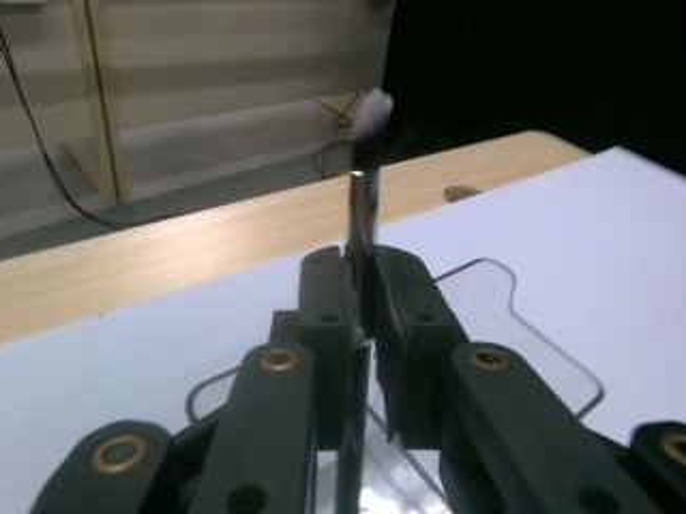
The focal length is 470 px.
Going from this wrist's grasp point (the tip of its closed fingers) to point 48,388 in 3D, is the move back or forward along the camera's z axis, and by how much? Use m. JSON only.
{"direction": "forward", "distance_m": 0.100}

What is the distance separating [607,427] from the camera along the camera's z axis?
25.8cm

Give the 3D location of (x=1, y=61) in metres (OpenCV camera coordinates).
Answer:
(-0.769, -0.442, 0.990)

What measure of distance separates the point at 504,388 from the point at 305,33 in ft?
5.347

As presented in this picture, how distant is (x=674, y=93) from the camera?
3.077 feet

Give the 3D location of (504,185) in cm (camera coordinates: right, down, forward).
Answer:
(17.1, -7.6, 50.6)

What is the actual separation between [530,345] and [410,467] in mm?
125

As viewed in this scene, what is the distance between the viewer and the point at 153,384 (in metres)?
0.226

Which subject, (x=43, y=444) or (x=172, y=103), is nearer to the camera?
(x=43, y=444)

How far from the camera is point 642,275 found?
378 mm

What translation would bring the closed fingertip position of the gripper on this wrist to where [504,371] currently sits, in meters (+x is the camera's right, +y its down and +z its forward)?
(0.021, 0.009, -0.045)

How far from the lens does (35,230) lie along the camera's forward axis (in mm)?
1281

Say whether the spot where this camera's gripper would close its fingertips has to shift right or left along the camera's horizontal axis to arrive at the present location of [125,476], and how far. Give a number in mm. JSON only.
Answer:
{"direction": "left", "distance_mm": 27}

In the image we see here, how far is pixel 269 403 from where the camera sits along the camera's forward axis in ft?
0.197

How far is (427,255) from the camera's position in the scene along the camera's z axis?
35.0 cm

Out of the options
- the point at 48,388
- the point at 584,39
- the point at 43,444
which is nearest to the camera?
the point at 43,444

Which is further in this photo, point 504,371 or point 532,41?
point 532,41

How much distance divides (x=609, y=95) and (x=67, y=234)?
1.426 metres

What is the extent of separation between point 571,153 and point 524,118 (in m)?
0.713

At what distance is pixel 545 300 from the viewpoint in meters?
0.332

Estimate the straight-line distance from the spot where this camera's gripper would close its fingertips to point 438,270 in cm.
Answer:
23.4

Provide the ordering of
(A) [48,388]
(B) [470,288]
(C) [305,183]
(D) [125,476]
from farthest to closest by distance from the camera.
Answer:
(C) [305,183]
(B) [470,288]
(A) [48,388]
(D) [125,476]

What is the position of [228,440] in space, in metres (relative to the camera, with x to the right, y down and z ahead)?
(-0.014, 0.022, 0.054)

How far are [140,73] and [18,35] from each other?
0.300 m

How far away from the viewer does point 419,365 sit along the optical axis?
0.077m

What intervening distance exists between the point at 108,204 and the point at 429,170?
47.07 inches

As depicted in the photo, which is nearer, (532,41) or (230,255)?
(230,255)
